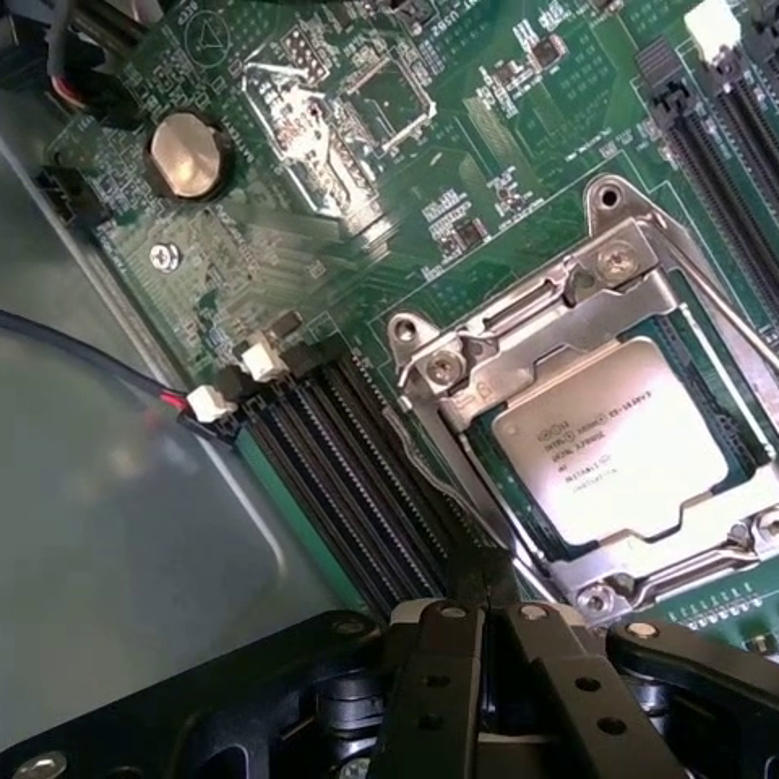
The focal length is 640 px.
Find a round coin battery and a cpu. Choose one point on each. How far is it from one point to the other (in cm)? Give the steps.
Round coin battery: at (185, 156), depth ≈ 15.8 cm
Cpu: at (606, 438), depth ≈ 14.6 cm
Gap across the image ≈ 12.2 cm
Depth gap = 15.8 − 14.6 = 1.2 cm
Distance = √(gap across the image² + depth gap²) = √(12.2² + 1.2²) = 12.3 cm
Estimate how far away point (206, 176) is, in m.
0.158
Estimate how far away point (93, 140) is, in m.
0.169
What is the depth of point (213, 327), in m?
0.175
